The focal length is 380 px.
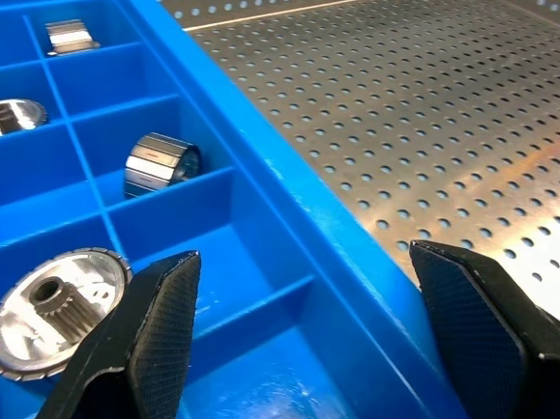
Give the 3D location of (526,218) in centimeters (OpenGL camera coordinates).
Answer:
(14.2, -0.5, -22.1)

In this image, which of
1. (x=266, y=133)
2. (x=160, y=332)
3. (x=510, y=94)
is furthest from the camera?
(x=510, y=94)

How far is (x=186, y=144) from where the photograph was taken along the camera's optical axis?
6.25 inches

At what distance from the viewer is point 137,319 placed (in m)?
0.068

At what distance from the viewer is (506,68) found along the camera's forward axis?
0.336m

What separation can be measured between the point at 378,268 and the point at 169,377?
5.8cm

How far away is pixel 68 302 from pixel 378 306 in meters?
0.088

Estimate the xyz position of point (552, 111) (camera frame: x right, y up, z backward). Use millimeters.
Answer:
(210, 76, -296)

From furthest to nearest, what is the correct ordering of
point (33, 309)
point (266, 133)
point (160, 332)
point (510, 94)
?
1. point (510, 94)
2. point (266, 133)
3. point (33, 309)
4. point (160, 332)

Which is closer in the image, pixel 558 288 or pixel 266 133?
pixel 266 133

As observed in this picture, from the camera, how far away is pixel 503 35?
1.234ft

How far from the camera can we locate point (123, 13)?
0.690ft

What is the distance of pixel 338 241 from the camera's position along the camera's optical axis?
4.22 inches

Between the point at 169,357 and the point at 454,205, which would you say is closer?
the point at 169,357

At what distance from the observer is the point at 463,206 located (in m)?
0.223

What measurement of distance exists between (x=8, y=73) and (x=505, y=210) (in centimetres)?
27.3

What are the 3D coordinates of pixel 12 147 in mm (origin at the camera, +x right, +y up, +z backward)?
(-112, 26, -155)

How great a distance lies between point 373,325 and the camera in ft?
0.321

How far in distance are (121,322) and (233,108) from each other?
0.098 metres

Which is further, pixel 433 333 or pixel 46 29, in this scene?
pixel 46 29

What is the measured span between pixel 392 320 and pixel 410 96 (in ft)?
0.791

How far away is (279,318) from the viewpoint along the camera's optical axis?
0.129 meters

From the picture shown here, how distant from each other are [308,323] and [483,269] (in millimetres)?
70
